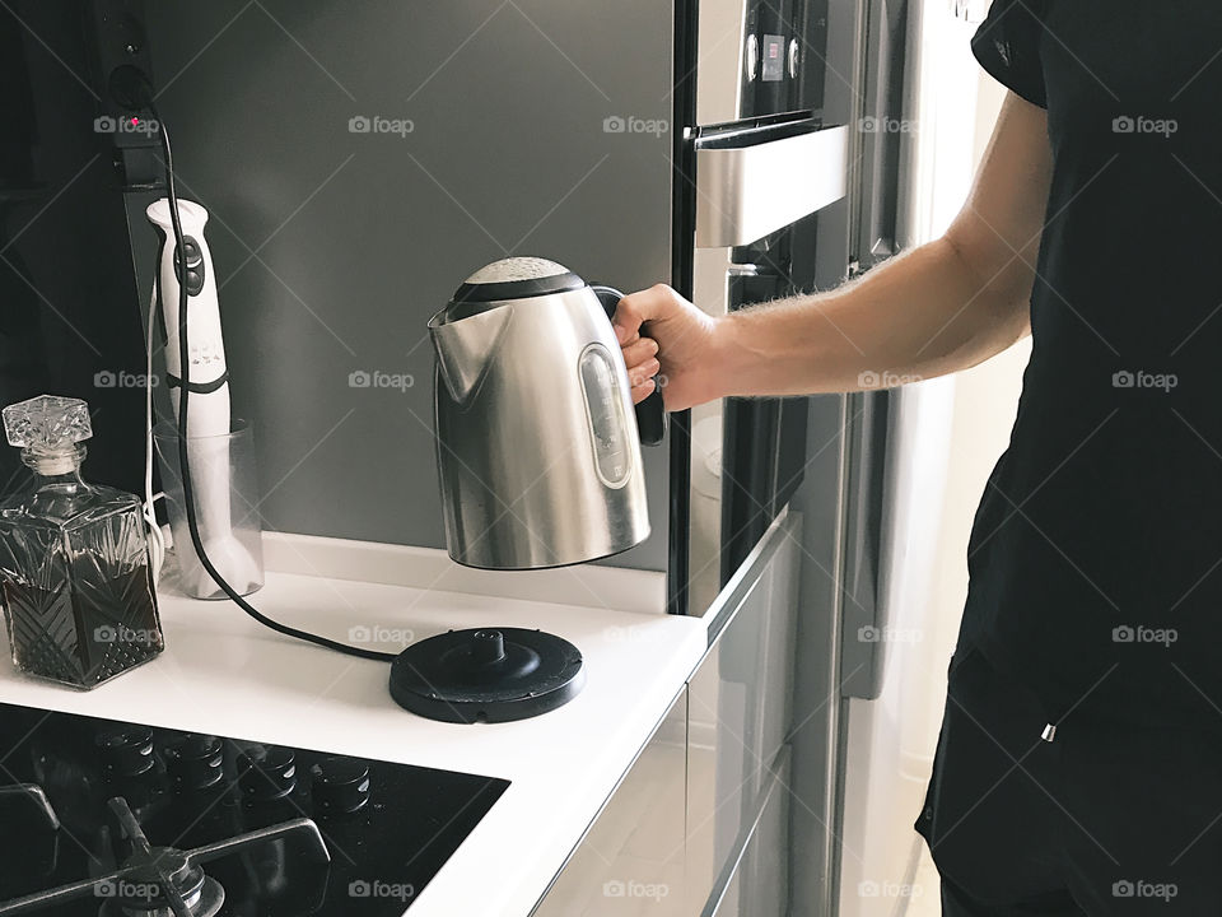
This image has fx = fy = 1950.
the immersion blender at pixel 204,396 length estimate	36 centimetres
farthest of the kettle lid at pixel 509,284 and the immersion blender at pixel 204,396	The immersion blender
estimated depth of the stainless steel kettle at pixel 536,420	146 centimetres
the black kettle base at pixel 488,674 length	16 centimetres
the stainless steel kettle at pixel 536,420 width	24 centimetres
